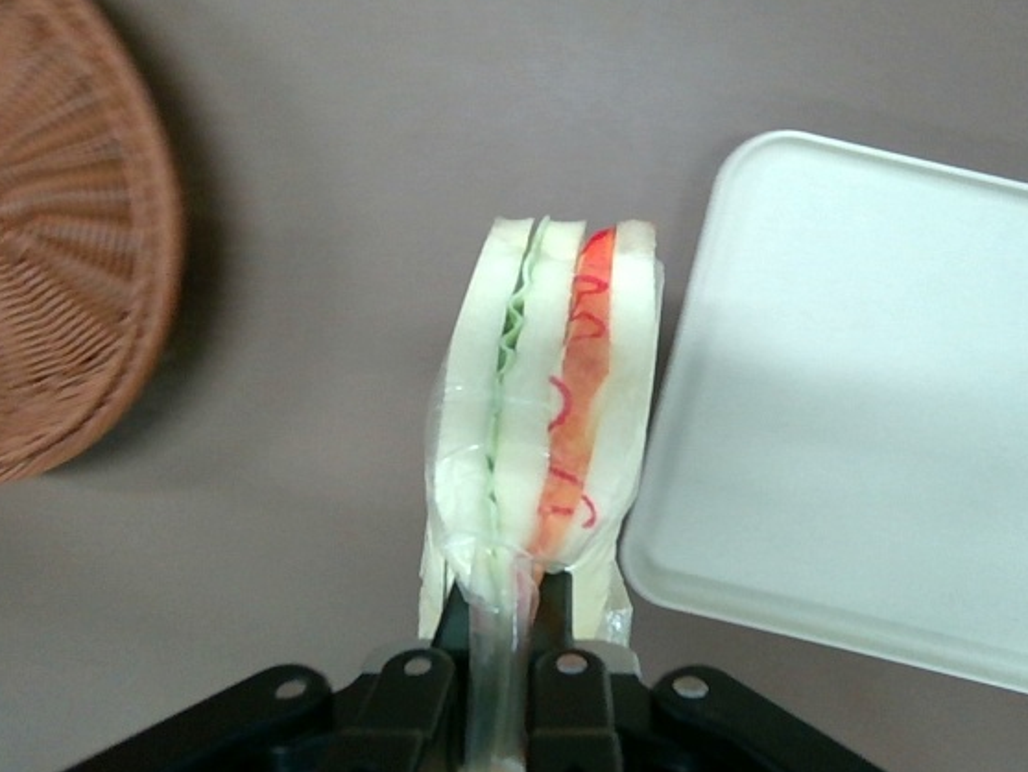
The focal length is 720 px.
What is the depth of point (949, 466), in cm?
38.7
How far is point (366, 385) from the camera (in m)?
0.41
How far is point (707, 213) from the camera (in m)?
0.37
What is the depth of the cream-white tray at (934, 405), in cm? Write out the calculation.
Actual span ≈ 27.1 cm
Opposite edges: (882, 657), (998, 178)
Span in the image = sqrt((998 - 882)^2 + (657 - 178)^2) = 493 px
Distance from the camera = focal length * actual span / span in the image = 720 * 27.1 / 493 = 39.6 cm
